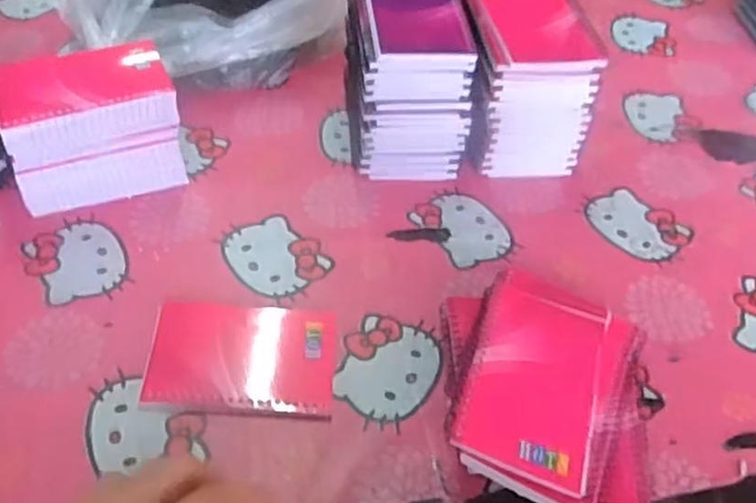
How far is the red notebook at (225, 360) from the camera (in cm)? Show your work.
Endpoints: (149, 354), (335, 366)
Real span ≈ 13.2 cm
Span in pixels = sqrt((335 - 149)^2 + (366 - 354)^2) = 186 px
Focal length ≈ 720 px
Distance = focal length * real span / span in pixels = 720 * 13.2 / 186 = 51.1 cm
